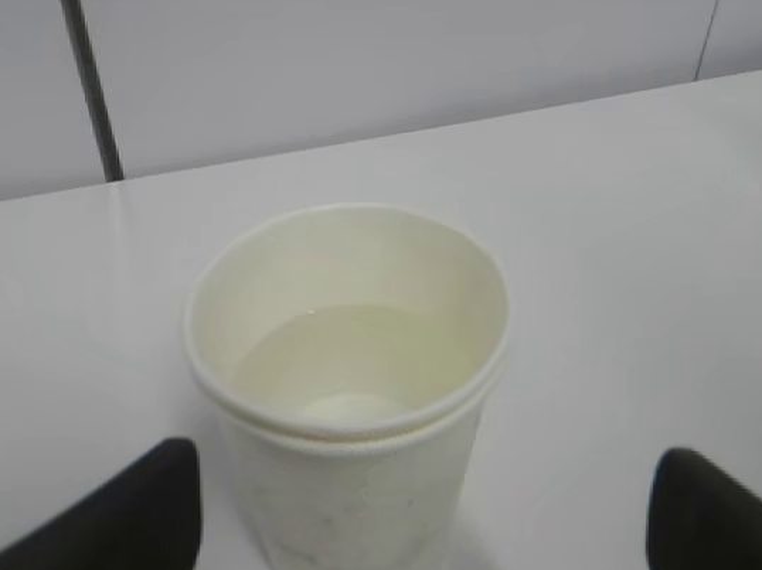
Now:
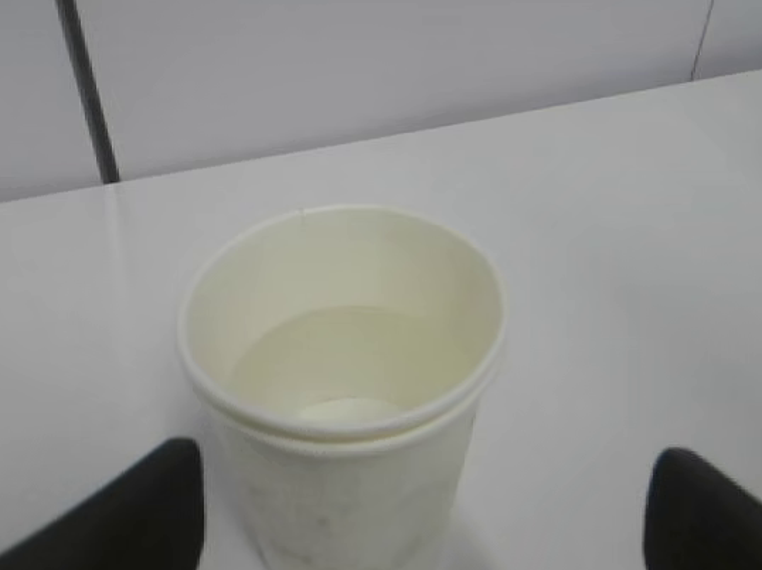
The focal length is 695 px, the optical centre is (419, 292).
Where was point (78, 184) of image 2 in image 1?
[80, 181]
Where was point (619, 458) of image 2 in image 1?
[623, 459]
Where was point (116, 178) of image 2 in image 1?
[120, 175]
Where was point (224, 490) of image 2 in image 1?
[227, 488]
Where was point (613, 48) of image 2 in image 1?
[617, 48]
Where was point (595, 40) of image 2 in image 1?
[599, 40]
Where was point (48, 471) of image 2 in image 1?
[52, 469]
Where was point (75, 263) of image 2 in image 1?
[78, 261]
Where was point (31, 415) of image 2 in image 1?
[35, 413]
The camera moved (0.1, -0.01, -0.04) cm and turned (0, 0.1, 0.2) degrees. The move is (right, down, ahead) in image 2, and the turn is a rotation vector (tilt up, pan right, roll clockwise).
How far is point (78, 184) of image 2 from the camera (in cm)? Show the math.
Match in image 1: (80, 181)
Lens distortion: small
With the camera's turn undone = (80, 181) rotated by (0, -0.1, -0.2) degrees = (78, 182)
Shift in y = 182 − 184 = -2 px, too small to triangulate
Depth by eye ≈ 35.3 cm
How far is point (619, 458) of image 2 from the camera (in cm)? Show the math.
Match in image 1: (623, 459)
Lens distortion: small
With the camera's turn undone = (623, 459) rotated by (0, -0.1, -0.2) degrees = (622, 458)
Shift in x = 622 − 619 = 3 px, too small to triangulate
Depth by eye ≈ 22.2 cm
